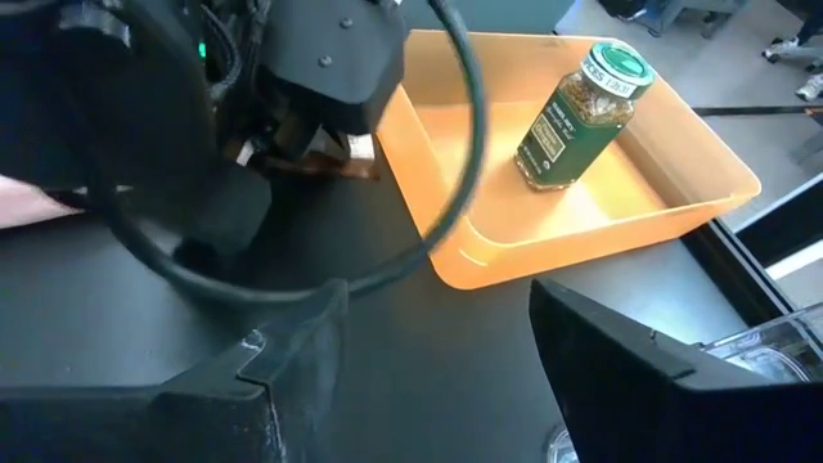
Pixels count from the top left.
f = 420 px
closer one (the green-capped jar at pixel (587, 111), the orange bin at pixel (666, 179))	green-capped jar
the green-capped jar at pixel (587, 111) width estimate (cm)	5
